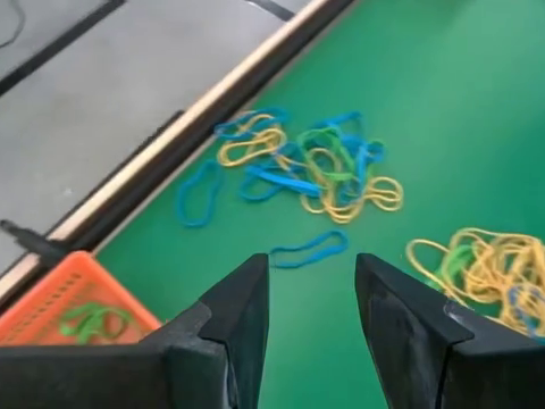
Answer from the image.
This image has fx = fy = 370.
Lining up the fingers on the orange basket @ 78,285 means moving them 17.8 cm left and 11.1 cm down.
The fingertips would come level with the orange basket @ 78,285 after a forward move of 16.9 cm.
